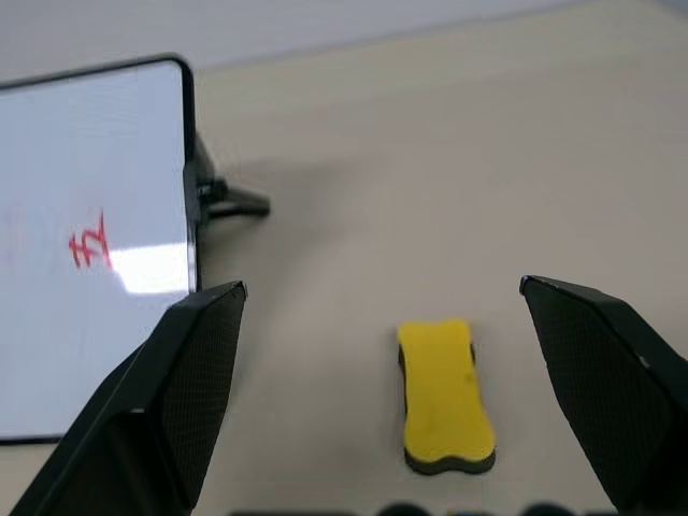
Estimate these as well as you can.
Q1. What depth would a depth sensor at the camera report for the spot at pixel (105, 118)? Answer in millimetres. A rough figure will do. Leave out the unit.
A1. 226

Q2. Estimate the distance from the camera to the eraser at (445, 393). Answer in millimetres. A rough figure will do. Leave out the unit.
A2. 190

Q3. Which is nearer to the camera, would you say: the spot at pixel (118, 400) or the spot at pixel (65, 289)?
A3. spot at pixel (118, 400)

Q4. How far is the spot at pixel (180, 291) from where the picture was taken? Answer in millimetres. A rough figure will do. Leave out the unit.
A4. 211

Q5. Tell me the distance from the camera to the spot at pixel (277, 233). Answer in millimetres. A rough figure will do. Leave out the unit.
A5. 291

Q6. depth from camera for the spot at pixel (220, 327)
Answer in millimetres. A rough figure will do. Leave out the unit.
A6. 84

